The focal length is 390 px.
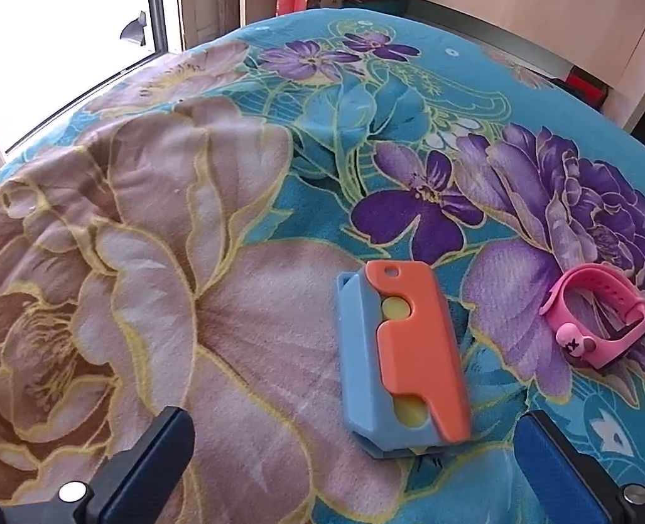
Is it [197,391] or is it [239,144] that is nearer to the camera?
[197,391]

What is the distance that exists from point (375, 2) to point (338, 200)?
4.563 feet

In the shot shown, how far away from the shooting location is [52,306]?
13.1 cm

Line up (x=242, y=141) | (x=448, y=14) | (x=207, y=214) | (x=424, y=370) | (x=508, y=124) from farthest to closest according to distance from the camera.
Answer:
(x=448, y=14)
(x=508, y=124)
(x=242, y=141)
(x=207, y=214)
(x=424, y=370)

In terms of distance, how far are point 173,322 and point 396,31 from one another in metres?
0.34

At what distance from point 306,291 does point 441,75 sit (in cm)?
23.0

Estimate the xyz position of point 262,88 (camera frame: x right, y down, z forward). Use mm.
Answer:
(-38, -109, 223)

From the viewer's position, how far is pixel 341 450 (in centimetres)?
11.7

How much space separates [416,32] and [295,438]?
371 millimetres

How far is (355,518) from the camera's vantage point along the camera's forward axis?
103mm

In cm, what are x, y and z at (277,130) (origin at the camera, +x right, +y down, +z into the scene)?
(-2.3, -6.7, 18.9)

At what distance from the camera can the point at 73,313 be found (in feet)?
0.43

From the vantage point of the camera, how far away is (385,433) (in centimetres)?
10.6

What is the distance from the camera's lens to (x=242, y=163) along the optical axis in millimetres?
180

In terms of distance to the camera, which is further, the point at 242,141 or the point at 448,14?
the point at 448,14

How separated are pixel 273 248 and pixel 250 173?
0.04 metres

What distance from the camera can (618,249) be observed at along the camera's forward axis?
18.5 centimetres

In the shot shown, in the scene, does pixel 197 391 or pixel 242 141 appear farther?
pixel 242 141

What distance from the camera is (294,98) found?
0.22m

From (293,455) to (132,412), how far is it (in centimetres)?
6.0

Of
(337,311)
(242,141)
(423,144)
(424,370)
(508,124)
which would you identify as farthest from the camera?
(508,124)

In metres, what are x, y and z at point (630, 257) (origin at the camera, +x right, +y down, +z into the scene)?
(0.188, -0.008, 0.183)

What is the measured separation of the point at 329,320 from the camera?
0.15m
